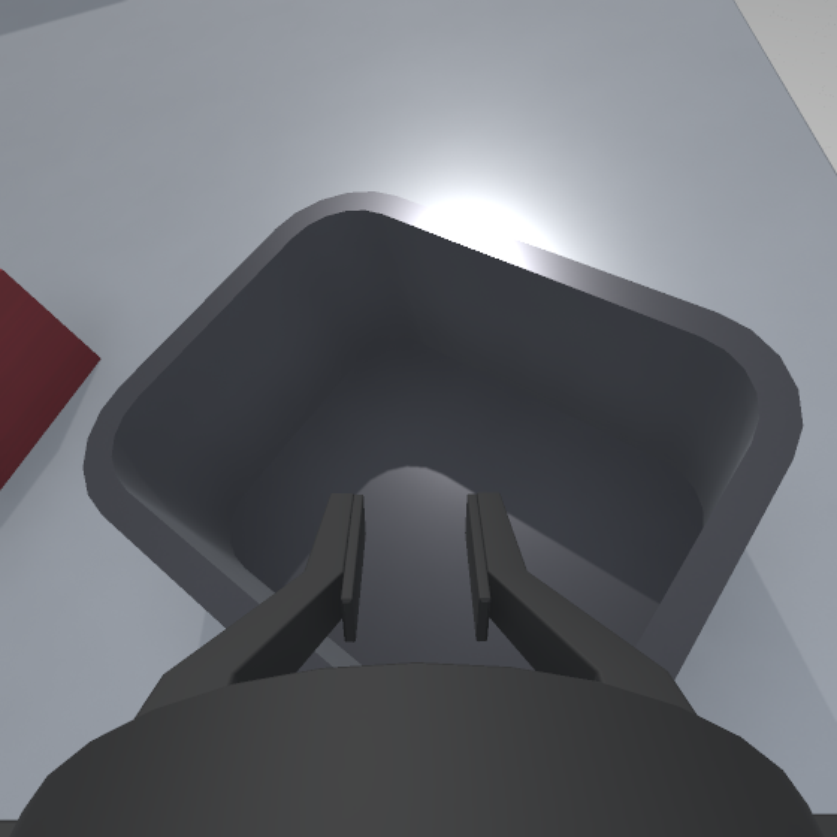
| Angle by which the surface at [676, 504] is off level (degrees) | 0 |
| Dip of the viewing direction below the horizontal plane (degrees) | 58 |
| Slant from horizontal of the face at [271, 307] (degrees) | 90 |
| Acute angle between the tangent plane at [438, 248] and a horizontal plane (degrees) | 90 |
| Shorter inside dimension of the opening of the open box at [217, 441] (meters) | 0.099 |
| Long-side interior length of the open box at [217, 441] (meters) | 0.129 |
